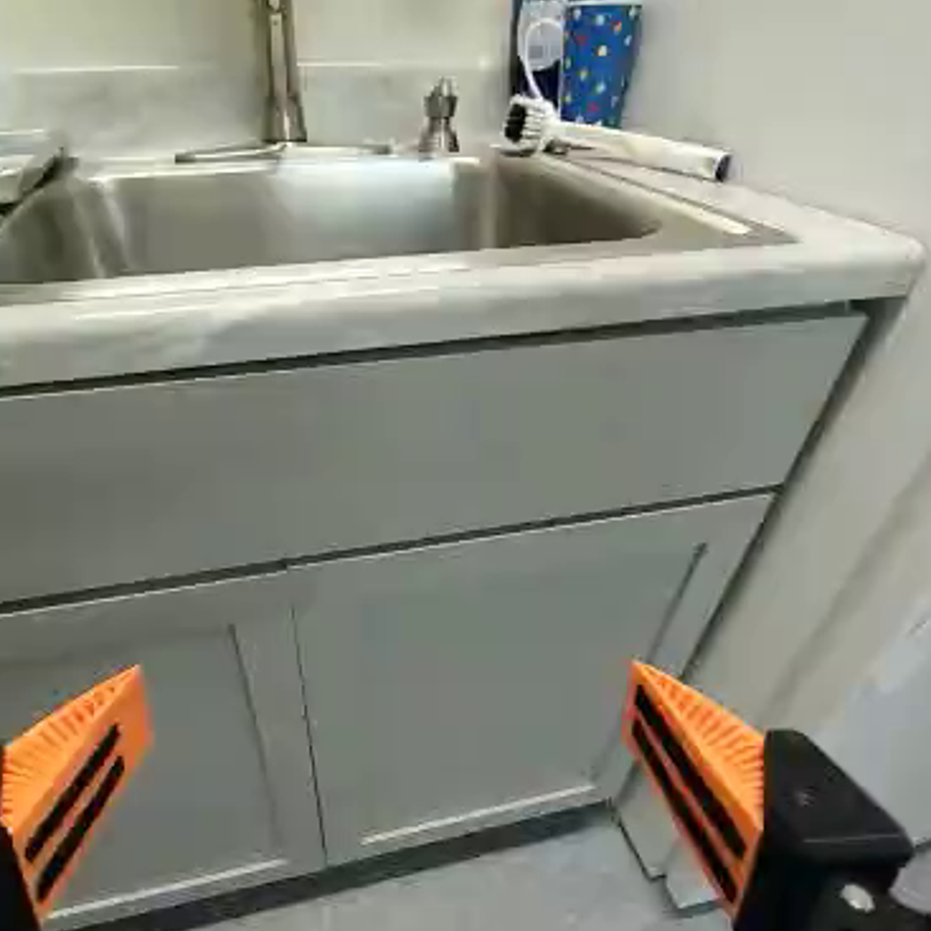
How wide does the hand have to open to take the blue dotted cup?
Close to 8.3 cm.

